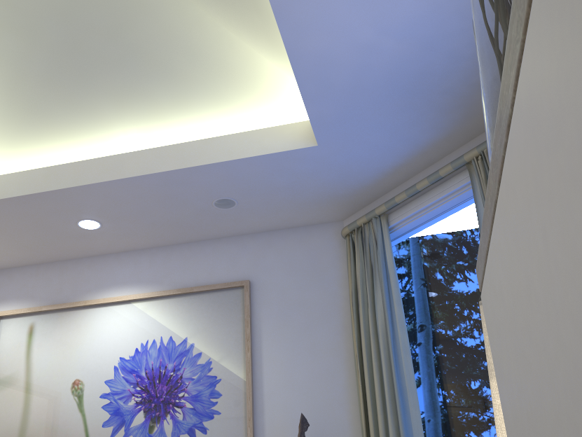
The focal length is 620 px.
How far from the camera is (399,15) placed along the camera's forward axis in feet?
7.22

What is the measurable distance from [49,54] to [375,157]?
166 cm

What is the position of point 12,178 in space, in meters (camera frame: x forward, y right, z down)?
(3.25, -1.47, -0.21)

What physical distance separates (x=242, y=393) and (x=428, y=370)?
3.33 ft

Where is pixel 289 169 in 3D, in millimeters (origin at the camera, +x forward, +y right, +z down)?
(3092, -7, -245)

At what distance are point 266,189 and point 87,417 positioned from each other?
1.65 metres

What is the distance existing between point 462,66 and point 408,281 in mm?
1175

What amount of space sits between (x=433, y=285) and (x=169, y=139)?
1535 millimetres

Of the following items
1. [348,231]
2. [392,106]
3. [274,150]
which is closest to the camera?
[392,106]

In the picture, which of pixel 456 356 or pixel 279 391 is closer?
pixel 456 356

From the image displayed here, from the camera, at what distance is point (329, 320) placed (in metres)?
3.41

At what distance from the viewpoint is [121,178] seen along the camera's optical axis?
10.1 ft

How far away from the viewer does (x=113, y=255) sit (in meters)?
3.89

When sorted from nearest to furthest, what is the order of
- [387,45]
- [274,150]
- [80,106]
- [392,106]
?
1. [387,45]
2. [392,106]
3. [274,150]
4. [80,106]

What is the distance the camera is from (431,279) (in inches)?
121

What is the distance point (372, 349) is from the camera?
3.06 m

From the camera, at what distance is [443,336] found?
2.92m

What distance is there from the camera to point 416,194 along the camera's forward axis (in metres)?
3.10

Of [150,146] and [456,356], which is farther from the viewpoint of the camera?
[150,146]

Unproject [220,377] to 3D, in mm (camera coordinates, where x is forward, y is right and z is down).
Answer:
(3391, -391, 881)

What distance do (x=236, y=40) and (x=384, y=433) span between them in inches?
77.4

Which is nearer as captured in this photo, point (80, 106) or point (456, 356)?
point (456, 356)

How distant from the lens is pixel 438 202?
3053 millimetres
